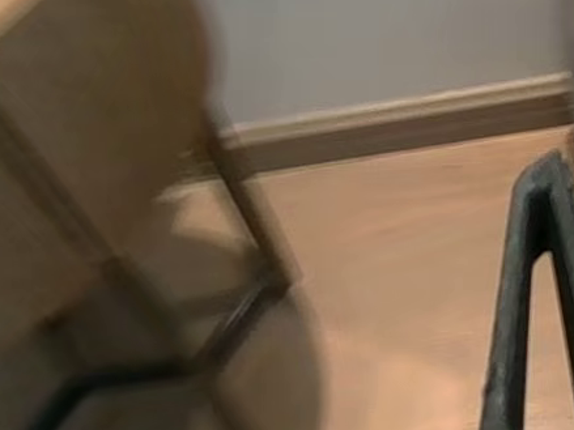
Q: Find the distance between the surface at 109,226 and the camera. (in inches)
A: 18.2
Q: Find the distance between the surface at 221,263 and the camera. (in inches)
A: 38.8
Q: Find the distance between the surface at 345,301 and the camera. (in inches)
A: 35.6
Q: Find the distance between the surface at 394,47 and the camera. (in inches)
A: 32.4
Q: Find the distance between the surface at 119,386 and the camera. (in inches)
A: 35.1
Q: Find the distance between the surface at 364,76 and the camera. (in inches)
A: 34.1
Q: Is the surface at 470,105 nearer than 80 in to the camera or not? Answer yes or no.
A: yes
